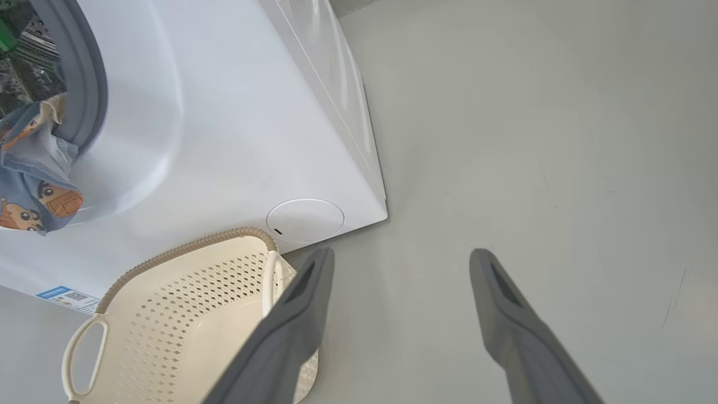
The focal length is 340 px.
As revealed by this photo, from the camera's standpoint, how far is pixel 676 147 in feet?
1.35

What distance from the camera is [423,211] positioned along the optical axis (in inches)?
20.36

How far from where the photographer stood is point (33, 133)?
1.178 ft

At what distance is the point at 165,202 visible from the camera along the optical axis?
43.3 centimetres

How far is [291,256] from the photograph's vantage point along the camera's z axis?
57.1 cm

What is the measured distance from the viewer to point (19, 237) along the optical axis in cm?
45.1

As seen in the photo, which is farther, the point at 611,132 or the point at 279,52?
the point at 611,132

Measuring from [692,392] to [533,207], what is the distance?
246mm

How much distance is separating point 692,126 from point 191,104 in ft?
1.98

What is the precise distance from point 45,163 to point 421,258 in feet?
1.41

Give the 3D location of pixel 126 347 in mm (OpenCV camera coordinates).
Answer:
(-312, 196, 486)

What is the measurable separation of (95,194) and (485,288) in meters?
0.48

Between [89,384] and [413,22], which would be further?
[413,22]

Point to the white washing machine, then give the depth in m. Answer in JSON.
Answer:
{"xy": [223, 126], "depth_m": 0.354}

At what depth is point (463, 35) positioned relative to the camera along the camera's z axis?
72.9 centimetres

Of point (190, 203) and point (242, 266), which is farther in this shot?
point (242, 266)

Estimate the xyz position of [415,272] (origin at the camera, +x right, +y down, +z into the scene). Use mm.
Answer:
(77, 96, 468)

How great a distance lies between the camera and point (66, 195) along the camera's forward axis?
37.5 cm

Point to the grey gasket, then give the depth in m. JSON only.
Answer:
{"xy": [86, 89], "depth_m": 0.326}
